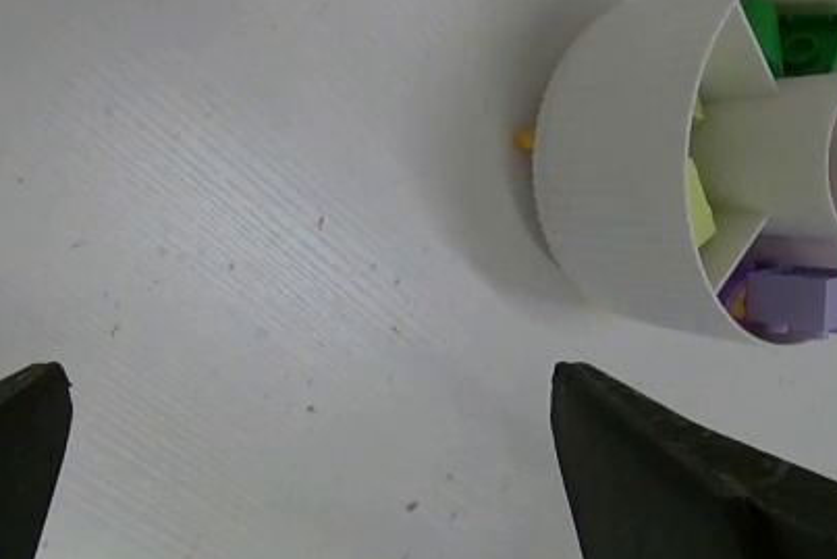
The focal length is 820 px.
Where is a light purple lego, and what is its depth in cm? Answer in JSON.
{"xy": [817, 302], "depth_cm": 29.5}
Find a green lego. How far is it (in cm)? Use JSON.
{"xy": [817, 40], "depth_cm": 32.9}
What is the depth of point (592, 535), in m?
0.13
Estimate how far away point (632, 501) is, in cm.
10.9
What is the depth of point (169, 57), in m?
0.28
